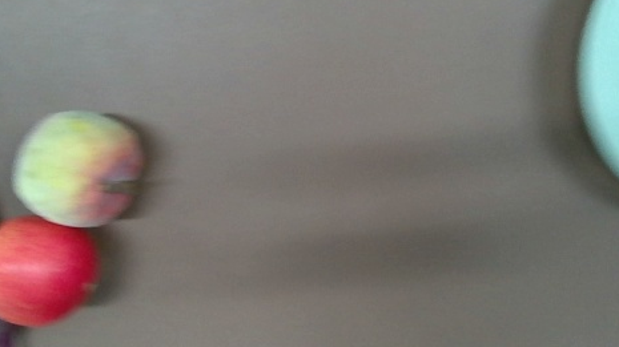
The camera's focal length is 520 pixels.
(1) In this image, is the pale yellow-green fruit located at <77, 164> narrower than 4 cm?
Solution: Nope.
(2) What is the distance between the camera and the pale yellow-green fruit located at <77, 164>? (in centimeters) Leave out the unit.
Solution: 31.6
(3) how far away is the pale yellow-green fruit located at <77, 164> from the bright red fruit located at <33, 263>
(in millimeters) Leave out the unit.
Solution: 84
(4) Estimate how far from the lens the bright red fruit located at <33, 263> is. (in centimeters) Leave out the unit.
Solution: 34.6
